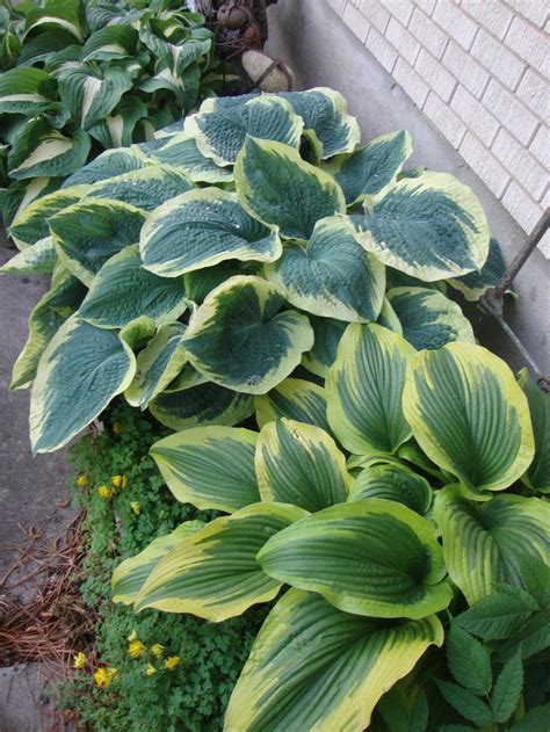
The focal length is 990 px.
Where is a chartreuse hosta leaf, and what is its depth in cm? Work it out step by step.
Pixel: (219, 565)
Edge pixels: (137, 609), (302, 509)
Size in the image = sqrt((302 - 137)**2 + (609 - 509)**2) = 193 px
Physical size ~ 26.8 cm
Distance = focal length * physical size / size in the image = 990 * 26.8 / 193 = 137.5 cm
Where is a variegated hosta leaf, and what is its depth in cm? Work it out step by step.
Pixel: (364, 560)
Edge pixels: (267, 544), (446, 572)
Size in the image = sqrt((446 - 267)**2 + (572 - 544)**2) = 181 px
Physical size ~ 23.8 cm
Distance = focal length * physical size / size in the image = 990 * 23.8 / 181 = 130.2 cm
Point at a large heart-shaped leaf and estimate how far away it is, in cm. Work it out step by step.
Pixel: (469, 417)
Edge pixels: (431, 350), (508, 485)
Size in the image = sqrt((508 - 431)**2 + (485 - 350)**2) = 155 px
Physical size ~ 22.9 cm
Distance = focal length * physical size / size in the image = 990 * 22.9 / 155 = 146.3 cm
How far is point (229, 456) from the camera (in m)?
1.56
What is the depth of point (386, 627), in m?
1.33
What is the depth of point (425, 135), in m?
2.13
